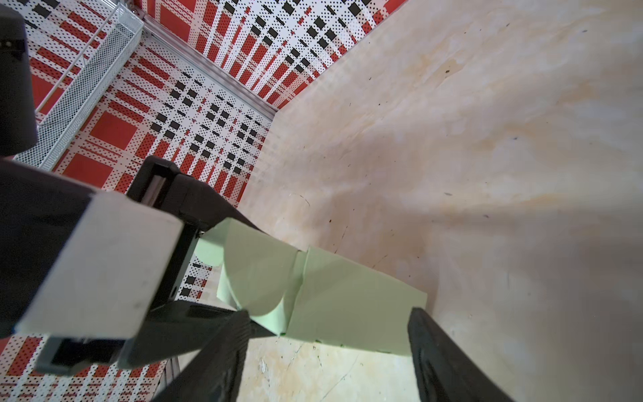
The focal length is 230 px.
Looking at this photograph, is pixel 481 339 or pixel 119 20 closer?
pixel 481 339

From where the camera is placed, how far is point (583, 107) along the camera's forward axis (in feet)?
0.465

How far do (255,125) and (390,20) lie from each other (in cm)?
54.9

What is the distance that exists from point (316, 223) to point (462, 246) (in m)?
0.191

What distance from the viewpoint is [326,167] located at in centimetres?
36.0

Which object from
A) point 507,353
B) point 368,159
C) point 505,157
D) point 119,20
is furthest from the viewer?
point 119,20

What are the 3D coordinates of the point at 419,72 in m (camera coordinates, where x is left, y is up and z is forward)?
(-0.116, 0.142, 0.278)

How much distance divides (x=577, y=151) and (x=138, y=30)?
0.827 metres

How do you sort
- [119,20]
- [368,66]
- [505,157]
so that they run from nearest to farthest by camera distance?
[505,157] → [368,66] → [119,20]

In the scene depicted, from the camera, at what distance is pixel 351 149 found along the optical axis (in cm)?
32.6

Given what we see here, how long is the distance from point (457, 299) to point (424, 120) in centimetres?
16.7

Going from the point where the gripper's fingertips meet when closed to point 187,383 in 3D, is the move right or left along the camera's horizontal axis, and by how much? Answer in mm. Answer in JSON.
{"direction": "left", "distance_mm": 35}

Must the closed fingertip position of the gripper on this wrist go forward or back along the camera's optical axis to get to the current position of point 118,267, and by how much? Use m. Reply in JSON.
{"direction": "back", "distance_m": 0.039}

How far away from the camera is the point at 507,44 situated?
201mm

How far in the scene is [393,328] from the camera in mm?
138

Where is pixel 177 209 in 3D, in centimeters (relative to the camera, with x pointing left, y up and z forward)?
(8.0, -0.7, 12.2)

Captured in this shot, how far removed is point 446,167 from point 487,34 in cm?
13.8

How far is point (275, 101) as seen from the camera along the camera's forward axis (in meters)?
0.791

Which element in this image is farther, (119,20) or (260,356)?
(119,20)

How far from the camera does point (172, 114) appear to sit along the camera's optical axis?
0.651 m

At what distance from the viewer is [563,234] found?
0.126m

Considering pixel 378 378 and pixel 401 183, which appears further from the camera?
pixel 401 183

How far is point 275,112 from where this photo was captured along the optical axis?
2.693 feet

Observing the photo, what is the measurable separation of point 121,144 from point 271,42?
458 mm

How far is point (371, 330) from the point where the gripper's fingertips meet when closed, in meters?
0.048

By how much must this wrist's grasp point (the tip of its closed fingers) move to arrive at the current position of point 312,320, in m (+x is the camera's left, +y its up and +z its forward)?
(0.005, -0.006, 0.015)

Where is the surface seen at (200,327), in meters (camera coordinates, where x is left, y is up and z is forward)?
(0.067, -0.066, 0.120)
